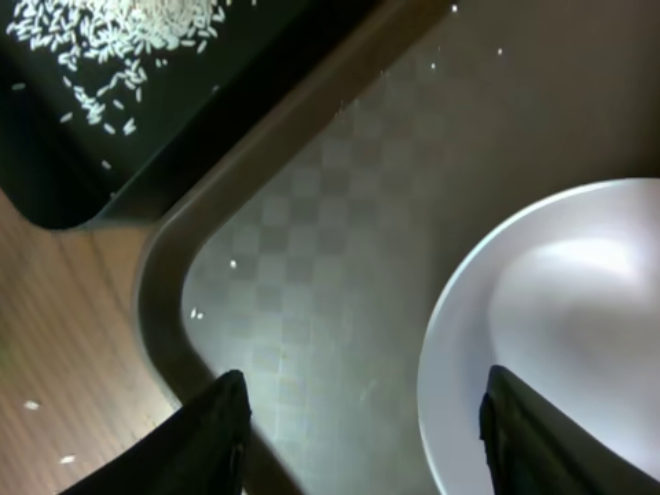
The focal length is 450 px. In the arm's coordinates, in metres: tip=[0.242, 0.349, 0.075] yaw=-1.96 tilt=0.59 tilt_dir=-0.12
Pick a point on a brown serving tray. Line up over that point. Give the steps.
Brown serving tray: pixel (278, 316)
Where the gripper would land: (394, 362)
Offset right in the picture ≈ -0.048 m
Offset up in the picture ≈ 0.016 m
Picture right, in the arm's axes = (cos(yaw), sin(yaw)) = (cos(-1.96), sin(-1.96)) = (-0.379, -0.925)
Picture up, in the arm's axes = (-sin(yaw), cos(yaw)) = (0.925, -0.379)
Move = offset right * picture right + offset up * picture up = -0.048 * (-0.379, -0.925) + 0.016 * (0.925, -0.379) = (0.033, 0.038) m
New position = tip + move = (0.242, 0.349) + (0.033, 0.038) = (0.275, 0.387) m
Distance to move = sqrt(0.033^2 + 0.038^2) = 0.050 m
Lined up before moving (within 0.02 m)? 0.050 >= 0.02, so no
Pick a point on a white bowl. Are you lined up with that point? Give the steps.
White bowl: pixel (609, 343)
Where the gripper would land: (394, 362)
Offset right in the picture ≈ 0.079 m
Offset up in the picture ≈ 0.008 m
Picture right, in the arm's axes = (cos(yaw), sin(yaw)) = (cos(-1.96), sin(-1.96)) = (-0.379, -0.925)
Picture up, in the arm's axes = (-sin(yaw), cos(yaw)) = (0.925, -0.379)
Move = offset right * picture right + offset up * picture up = 0.079 * (-0.379, -0.925) + 0.008 * (0.925, -0.379) = (-0.023, -0.076) m
New position = tip + move = (0.242, 0.349) + (-0.023, -0.076) = (0.219, 0.273) m
Distance to move = sqrt((-0.023)^2 + (-0.076)^2) = 0.079 m
Lined up (within 0.02 m)? 0.079 >= 0.02, so no
